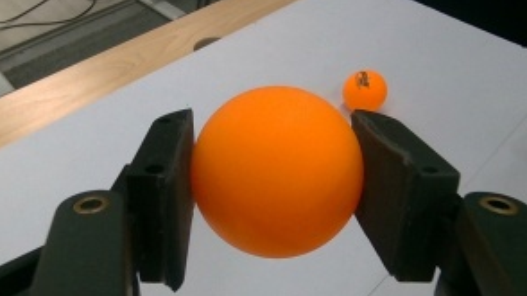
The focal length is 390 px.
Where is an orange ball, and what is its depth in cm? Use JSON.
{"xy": [276, 162], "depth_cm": 8.9}
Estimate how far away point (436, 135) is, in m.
0.359
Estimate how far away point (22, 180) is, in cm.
31.8
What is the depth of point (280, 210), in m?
0.090
